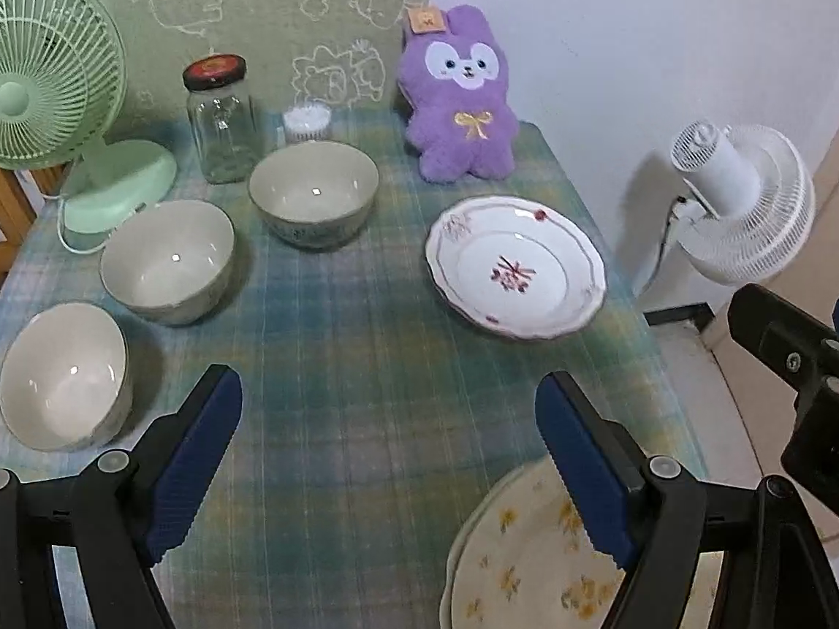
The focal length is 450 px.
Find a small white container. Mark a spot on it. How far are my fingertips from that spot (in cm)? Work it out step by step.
Where the fingertips would meet: at (385, 367), depth: about 13.1 cm
Small white container: at (306, 121), depth: about 48.4 cm
Ahead = object depth - fingertip depth = 48.4 - 13.1 = 35.3 cm
Right of the fingertips: about -8.9 cm
Down from the fingertips: about -17.9 cm
Total distance = sqrt(ahead^2 + right^2 + down^2) = sqrt(35.3^2 + (-8.9)^2 + (-17.9)^2) = 40.6 cm
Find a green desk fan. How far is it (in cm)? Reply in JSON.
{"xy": [31, 92], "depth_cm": 27.9}
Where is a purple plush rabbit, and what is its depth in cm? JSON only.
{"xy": [462, 107], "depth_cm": 48.8}
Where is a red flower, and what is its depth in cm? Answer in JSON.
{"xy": [517, 267], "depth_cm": 43.4}
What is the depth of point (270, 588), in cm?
23.4
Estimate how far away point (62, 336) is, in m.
0.29
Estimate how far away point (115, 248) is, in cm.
35.2
